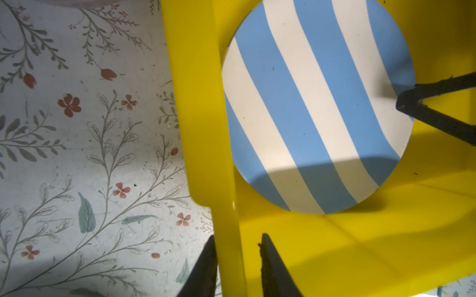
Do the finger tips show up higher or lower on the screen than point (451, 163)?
lower
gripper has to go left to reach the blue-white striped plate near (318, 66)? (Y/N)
N
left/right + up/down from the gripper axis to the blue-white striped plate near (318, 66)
right by 78 millimeters, then up by 82 millimeters
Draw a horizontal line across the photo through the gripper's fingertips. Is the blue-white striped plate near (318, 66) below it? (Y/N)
N
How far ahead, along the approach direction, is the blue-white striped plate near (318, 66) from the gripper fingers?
111 millimeters
